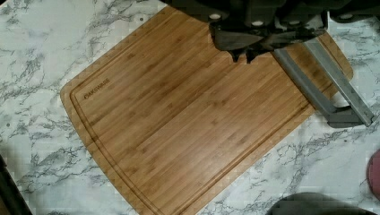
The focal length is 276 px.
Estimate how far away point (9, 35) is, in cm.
47.1
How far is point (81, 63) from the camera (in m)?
0.461
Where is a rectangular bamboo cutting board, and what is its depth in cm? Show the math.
Pixel: (188, 116)
Endpoints: (127, 37), (237, 176)
Apparent size = √((237 - 127)² + (176 - 37)²) = 177 px
True size ≈ 28.8 cm
Distance = focal length × true size / apparent size = 276 × 28.8 / 177 = 44.9 cm
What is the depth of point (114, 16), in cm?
46.9
